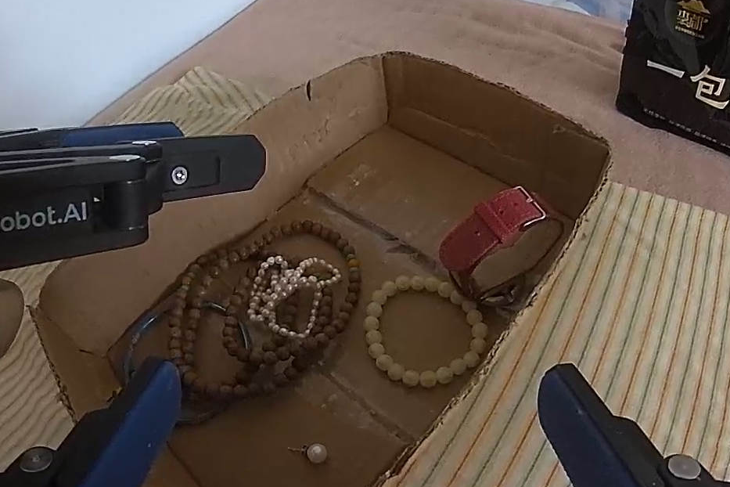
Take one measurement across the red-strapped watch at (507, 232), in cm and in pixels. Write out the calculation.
Physical size ≈ 5.1 cm
Edges: (450, 275), (544, 205)
Apparent size = sqrt((544 - 450)^2 + (275 - 205)^2) = 117 px
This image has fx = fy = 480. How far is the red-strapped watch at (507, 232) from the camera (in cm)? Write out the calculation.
Distance = focal length * physical size / apparent size = 480 * 5.1 / 117 = 20.9 cm
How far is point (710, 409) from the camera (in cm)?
17.5
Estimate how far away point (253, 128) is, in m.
0.265
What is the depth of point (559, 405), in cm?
9.5
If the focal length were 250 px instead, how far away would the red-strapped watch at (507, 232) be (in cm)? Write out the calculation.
Distance = focal length * physical size / apparent size = 250 * 5.1 / 117 = 10.9 cm
